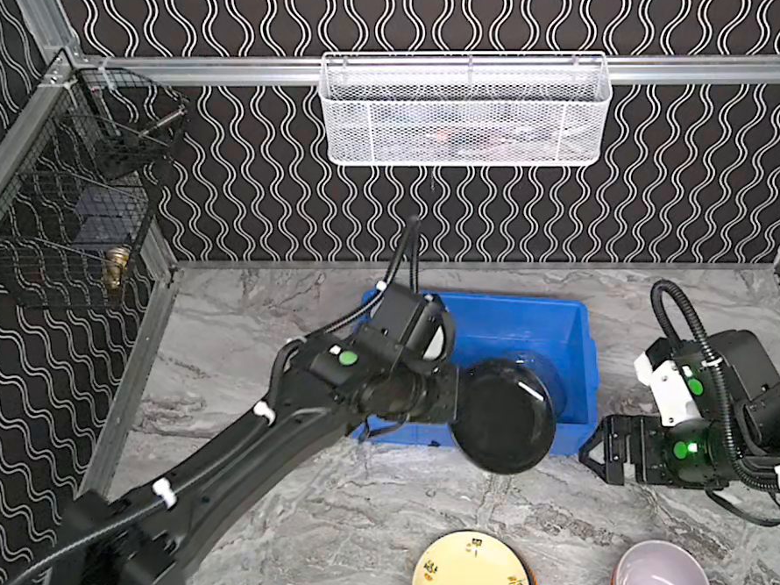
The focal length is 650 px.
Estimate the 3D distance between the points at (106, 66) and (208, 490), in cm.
74.1
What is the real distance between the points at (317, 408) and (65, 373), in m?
0.620
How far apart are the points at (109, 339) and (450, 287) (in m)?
0.585
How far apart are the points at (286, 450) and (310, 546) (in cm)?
43.3
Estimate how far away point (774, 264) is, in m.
1.254
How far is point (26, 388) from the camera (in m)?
0.859
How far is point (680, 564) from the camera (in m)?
0.805
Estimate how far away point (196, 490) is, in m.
0.465
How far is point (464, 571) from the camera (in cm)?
85.6
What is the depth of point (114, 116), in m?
1.014
